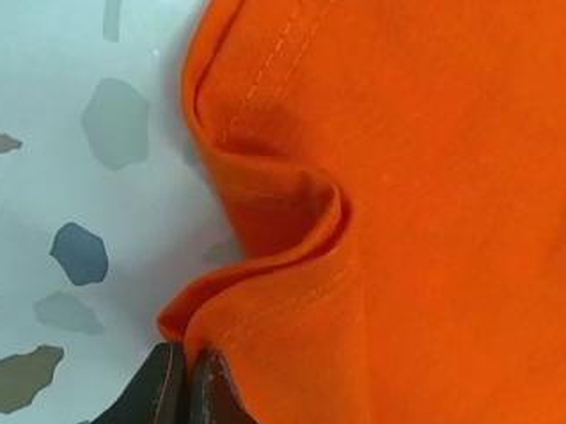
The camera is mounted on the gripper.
The spot at x=456, y=188 is at a depth of 173 millimetres.
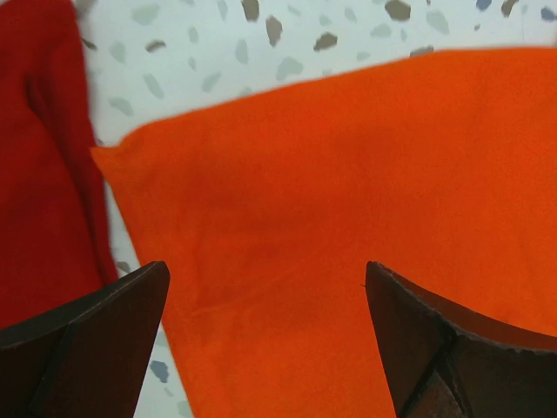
The spot at x=264, y=56 is at a depth of 252 millimetres.
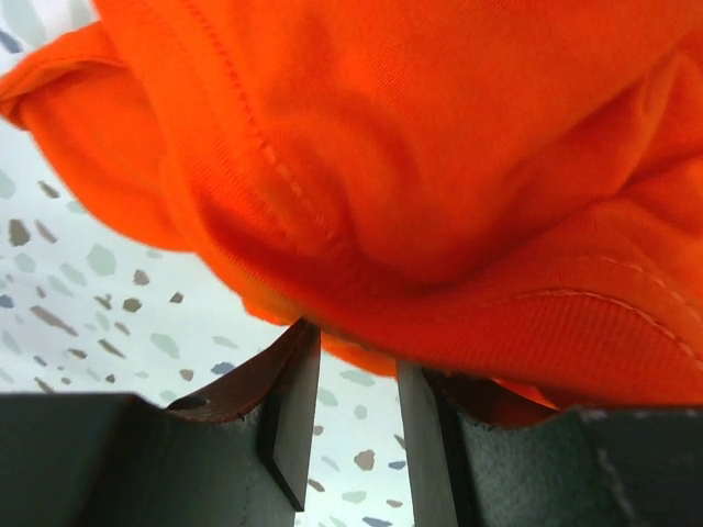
The spot at x=34, y=357 is at a depth of 285 millimetres.
